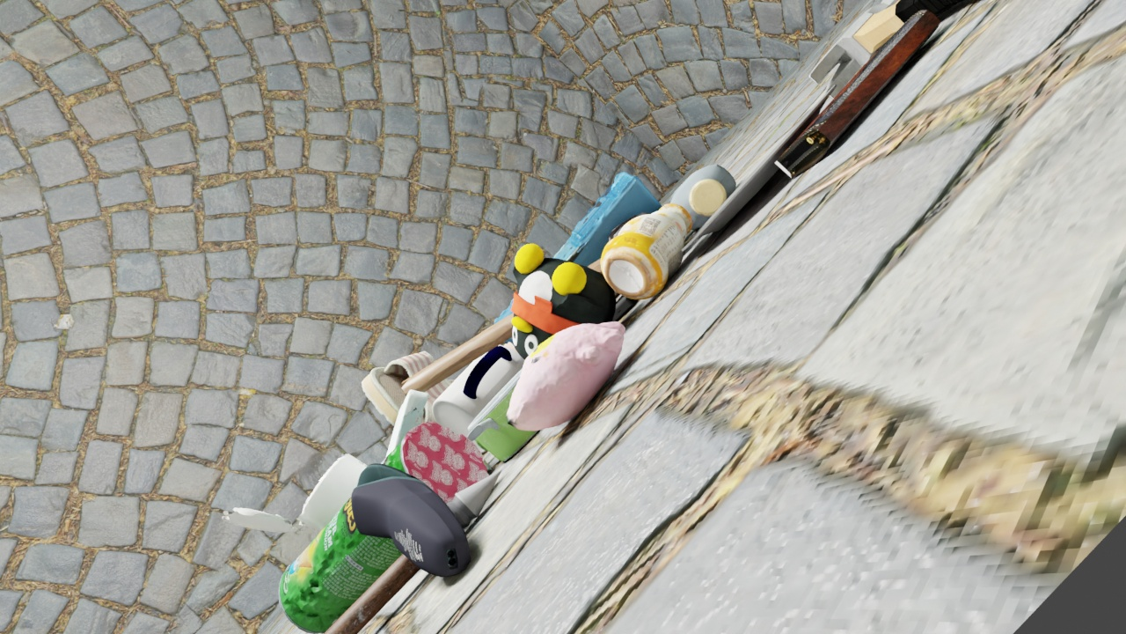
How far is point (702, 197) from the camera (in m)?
0.821
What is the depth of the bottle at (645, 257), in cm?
73.0
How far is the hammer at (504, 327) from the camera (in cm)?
83.5
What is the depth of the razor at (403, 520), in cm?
48.9
